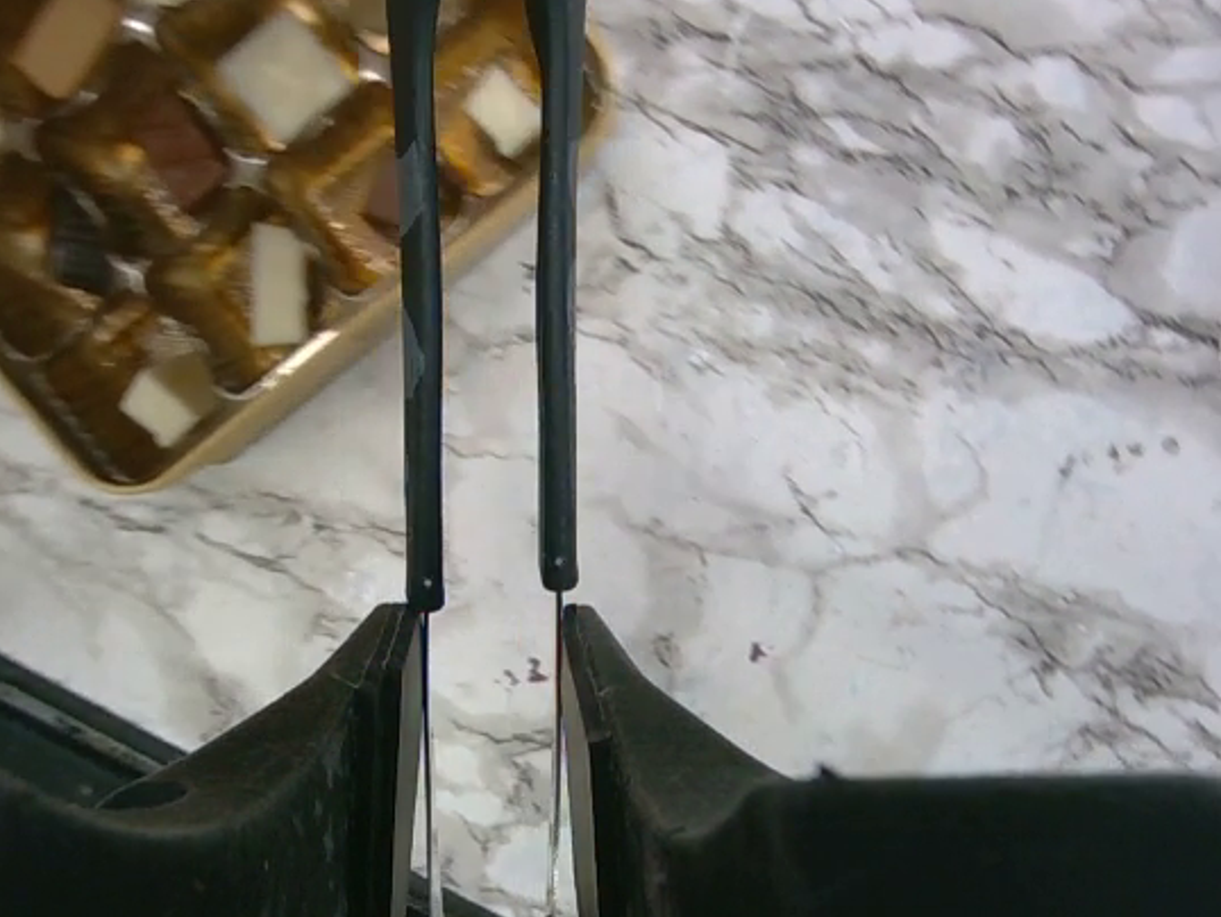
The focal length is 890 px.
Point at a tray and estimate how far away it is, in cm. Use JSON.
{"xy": [76, 178], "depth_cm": 25.4}
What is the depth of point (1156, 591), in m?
0.312
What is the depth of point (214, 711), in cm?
32.2
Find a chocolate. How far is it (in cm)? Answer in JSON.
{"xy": [187, 155], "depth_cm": 25.0}
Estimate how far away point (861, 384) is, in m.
0.297
